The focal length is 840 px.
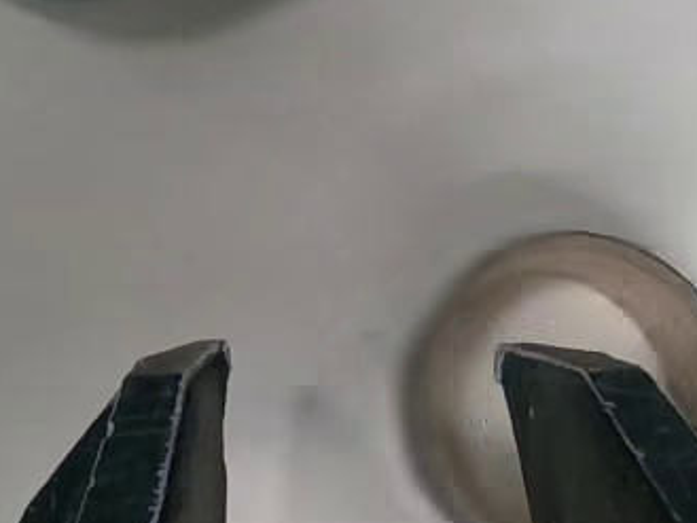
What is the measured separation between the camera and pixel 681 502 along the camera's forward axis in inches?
2.61

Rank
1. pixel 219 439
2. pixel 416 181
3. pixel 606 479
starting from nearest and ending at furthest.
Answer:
1. pixel 606 479
2. pixel 219 439
3. pixel 416 181

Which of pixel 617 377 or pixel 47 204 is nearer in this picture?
pixel 617 377

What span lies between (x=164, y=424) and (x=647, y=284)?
0.091 meters

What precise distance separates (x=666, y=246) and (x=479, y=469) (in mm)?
47

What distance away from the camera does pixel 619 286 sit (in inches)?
5.40

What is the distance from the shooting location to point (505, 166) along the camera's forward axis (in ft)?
0.460

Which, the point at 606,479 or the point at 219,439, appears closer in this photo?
the point at 606,479

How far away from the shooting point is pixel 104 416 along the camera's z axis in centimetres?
7.7

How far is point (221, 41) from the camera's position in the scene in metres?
0.142

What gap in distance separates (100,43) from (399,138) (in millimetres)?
51

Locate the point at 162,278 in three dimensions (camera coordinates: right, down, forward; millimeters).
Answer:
(-29, 3, 132)

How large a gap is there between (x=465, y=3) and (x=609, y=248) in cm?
4.8

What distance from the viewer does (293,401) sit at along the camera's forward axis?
5.05 inches

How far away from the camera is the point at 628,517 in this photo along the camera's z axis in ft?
0.235

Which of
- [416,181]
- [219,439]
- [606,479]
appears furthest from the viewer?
[416,181]

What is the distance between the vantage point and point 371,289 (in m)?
0.134

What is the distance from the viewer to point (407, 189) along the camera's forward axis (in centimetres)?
13.8

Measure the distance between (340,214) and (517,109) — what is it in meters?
0.035

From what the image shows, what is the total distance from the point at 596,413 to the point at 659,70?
86 millimetres

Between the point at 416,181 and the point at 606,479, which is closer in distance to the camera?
the point at 606,479

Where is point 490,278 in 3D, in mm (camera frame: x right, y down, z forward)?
(23, 3, 136)

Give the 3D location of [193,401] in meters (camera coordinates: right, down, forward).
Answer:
(-0.017, 0.016, 0.093)
